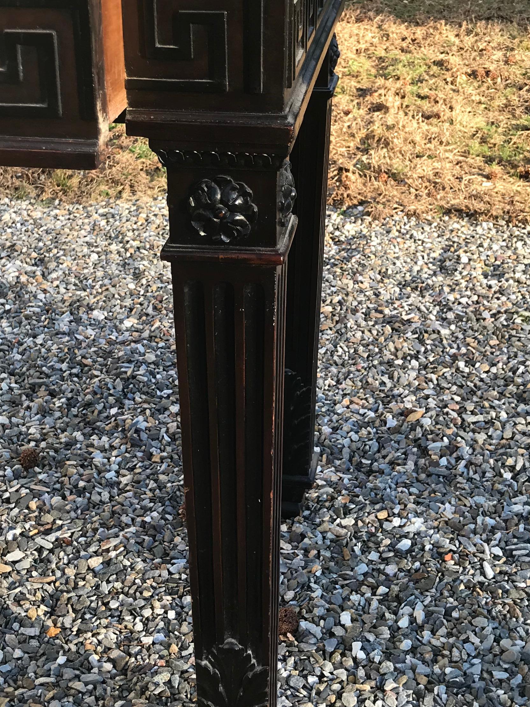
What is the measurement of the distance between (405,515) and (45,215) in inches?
103

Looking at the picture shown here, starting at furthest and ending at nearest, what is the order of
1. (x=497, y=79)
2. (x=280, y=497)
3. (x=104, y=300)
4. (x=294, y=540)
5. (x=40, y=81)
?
1. (x=497, y=79)
2. (x=104, y=300)
3. (x=294, y=540)
4. (x=280, y=497)
5. (x=40, y=81)

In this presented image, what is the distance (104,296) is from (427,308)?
1.25 meters

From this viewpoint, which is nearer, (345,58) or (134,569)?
(134,569)

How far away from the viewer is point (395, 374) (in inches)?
127

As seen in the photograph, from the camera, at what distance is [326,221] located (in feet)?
14.5

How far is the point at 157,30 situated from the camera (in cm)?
112

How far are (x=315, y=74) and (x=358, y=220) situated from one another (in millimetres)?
2903

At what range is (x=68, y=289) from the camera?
12.3 feet

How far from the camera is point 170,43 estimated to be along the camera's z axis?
1.12m

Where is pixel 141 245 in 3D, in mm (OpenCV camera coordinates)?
(-544, -478, 4180)

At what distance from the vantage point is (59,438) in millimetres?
2842

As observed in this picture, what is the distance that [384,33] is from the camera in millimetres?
6897

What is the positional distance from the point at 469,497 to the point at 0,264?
226 cm

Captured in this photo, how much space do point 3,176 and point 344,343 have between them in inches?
93.4

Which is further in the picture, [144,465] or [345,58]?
[345,58]

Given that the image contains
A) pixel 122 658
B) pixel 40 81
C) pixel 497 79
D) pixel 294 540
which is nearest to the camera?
pixel 40 81

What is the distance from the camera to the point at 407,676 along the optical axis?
2098 millimetres

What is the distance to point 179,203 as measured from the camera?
1221mm

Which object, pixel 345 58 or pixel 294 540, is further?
pixel 345 58

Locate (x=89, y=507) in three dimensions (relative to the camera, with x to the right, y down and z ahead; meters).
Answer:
(-0.47, 0.41, 2.57)

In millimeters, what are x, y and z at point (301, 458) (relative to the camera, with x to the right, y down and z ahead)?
(93, 273, 2496)

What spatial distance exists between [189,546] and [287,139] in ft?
2.15
